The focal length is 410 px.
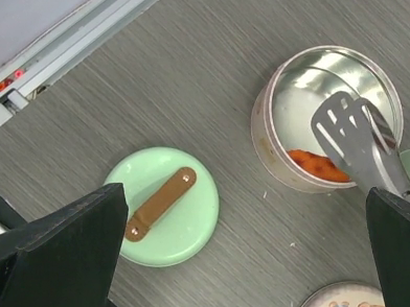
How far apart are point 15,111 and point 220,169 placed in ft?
0.675

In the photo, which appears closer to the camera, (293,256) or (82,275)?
(82,275)

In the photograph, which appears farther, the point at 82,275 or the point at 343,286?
the point at 343,286

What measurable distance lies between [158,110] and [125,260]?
0.475ft

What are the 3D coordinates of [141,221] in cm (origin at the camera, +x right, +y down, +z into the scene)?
(-5.2, 5.8, 35.3)

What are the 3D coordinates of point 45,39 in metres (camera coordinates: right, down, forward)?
(-0.163, -0.118, 0.439)

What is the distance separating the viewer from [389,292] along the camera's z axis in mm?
119

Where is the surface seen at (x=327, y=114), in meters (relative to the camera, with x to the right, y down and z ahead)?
(0.097, -0.031, 0.317)

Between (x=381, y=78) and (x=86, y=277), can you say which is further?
(x=381, y=78)

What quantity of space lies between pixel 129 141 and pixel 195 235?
0.109 m

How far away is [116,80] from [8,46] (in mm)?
114

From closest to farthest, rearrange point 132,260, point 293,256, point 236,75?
point 132,260 < point 293,256 < point 236,75

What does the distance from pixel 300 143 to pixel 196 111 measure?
11.3 centimetres

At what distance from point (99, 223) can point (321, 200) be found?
0.326 meters

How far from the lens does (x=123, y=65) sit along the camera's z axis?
41.2 cm

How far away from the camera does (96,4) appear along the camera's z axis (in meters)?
0.438

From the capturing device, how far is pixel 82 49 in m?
0.420

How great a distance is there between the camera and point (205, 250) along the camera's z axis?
15.39 inches

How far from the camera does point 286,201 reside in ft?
1.340

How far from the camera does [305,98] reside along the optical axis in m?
0.430

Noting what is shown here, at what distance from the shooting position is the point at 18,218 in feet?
1.245

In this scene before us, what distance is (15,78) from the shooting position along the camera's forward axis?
16.90 inches

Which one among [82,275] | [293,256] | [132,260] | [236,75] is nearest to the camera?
[82,275]
